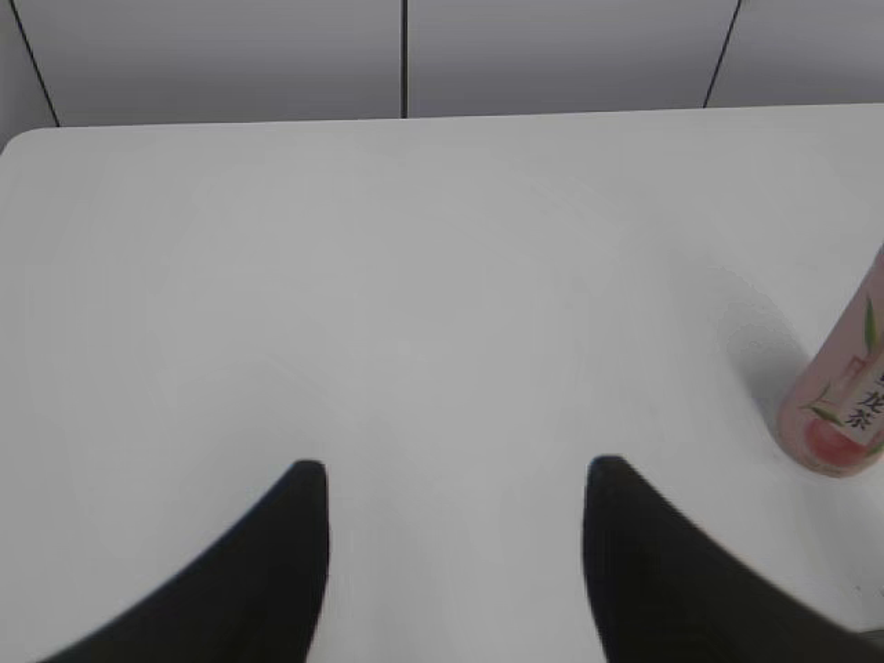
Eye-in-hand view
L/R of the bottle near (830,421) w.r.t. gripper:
right
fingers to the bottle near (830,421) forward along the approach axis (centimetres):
26.3
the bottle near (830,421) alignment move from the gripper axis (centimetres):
22.9 right, 13.6 down
